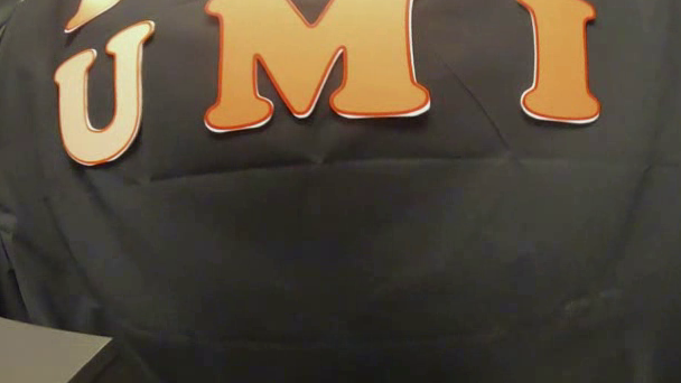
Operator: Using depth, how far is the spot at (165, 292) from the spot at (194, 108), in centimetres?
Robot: 42 centimetres.
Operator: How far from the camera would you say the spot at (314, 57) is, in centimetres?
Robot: 54 centimetres.
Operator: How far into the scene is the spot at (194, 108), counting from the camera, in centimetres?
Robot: 59 centimetres.
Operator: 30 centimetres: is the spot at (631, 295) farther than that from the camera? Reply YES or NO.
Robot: YES.
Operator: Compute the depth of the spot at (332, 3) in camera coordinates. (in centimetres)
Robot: 52 centimetres.
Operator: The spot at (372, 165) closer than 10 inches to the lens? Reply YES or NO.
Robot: NO.
